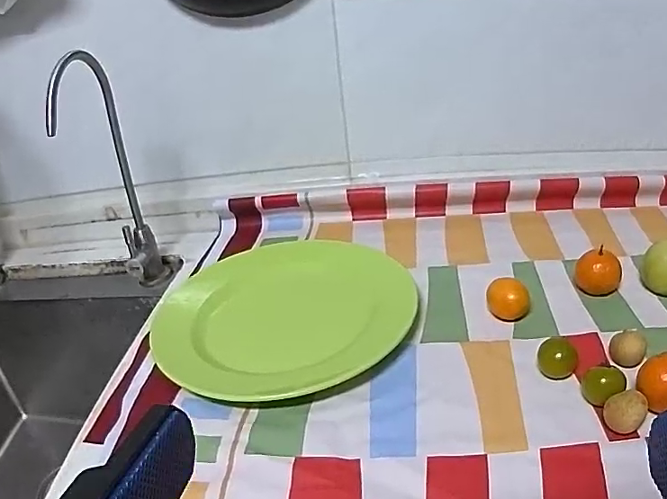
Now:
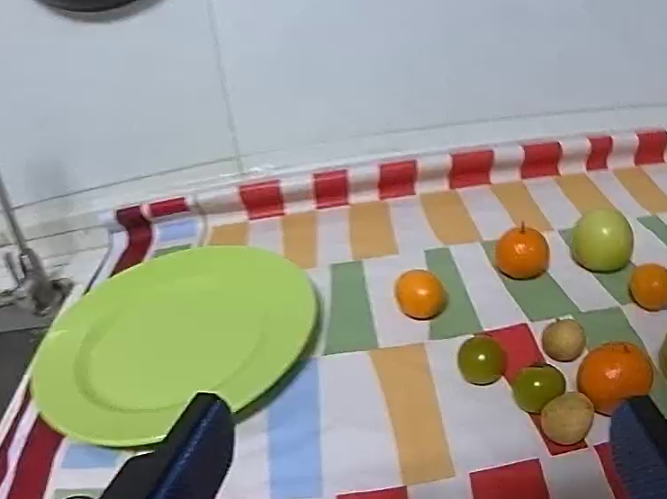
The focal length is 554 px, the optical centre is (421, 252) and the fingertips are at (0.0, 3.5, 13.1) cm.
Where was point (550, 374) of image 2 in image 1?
[614, 373]
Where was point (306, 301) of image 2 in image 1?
[409, 295]
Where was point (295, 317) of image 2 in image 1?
[399, 308]
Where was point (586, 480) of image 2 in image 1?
[635, 464]
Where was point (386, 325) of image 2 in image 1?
[476, 322]
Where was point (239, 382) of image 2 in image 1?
[346, 357]
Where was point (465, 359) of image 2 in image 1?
[543, 356]
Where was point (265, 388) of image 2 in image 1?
[370, 365]
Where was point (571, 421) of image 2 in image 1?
[628, 413]
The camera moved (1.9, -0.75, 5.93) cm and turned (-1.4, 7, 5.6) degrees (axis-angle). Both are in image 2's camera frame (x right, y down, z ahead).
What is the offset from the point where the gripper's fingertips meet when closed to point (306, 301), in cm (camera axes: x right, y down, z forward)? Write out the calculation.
Same point in image 1: (409, 295)
Lens distortion: small
With the camera's turn undone = (409, 295) rotated by (1.4, -7, -5.6) degrees = (345, 286)
Shift in x = 345 − 306 = 39 px
Pixels from centre = 345 − 421 = -76 px
Depth = (focal length × move right − pixels from centre × move ahead) ÷ shift = (554 × 1.9 − (-76) × 5.93) ÷ 39 = (1052.6 − (-450.68)) ÷ 39 = 1503.28 ÷ 39 = 38.5 cm
Right of the camera = (x − centre x) × depth ÷ focal length = (306 − 421) × 38.5 ÷ 554 = -8.0 cm
Down from the camera = (y − centre y) × depth ÷ focal length = (301 − 252) × 38.5 ÷ 554 = 3.4 cm
From the fingertips = (right, down, depth) − fingertips = (-8.0, 3.4, 38.5) − (0.0, 3.5, 13.1) = (-8.0, -0.1, 25.4) cm
Would closing now pinch that exact spot? no
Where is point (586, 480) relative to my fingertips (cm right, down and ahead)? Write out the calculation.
Same point in image 1: (635, 464)
Lens distortion: significant, but it mostly cancels in the depth
With the camera's turn undone = (635, 464) rotated by (1.4, -7, -5.6) degrees = (577, 423)
Shift in y = 423 − 480 = -57 px
Pixels from centre = 423 − 252 = 171 px
Depth = (focal length × move down − pixels from centre × move ahead) ÷ shift = (554 × (-0.75) − 171 × 5.93) ÷ (-57) = (-415.5 − 1014.03) ÷ (-57) = -1429.53 ÷ (-57) = 25.1 cm
Right of the camera ≈ 8.2 cm
Down from the camera ≈ 11.4 cm
From the fingertips = (right, down, depth) − fingertips = (8.2, 11.4, 25.1) − (0.0, 3.5, 13.1) = (8.2, 7.9, 12.0) cm
Would closing now pinch that exact spot? no
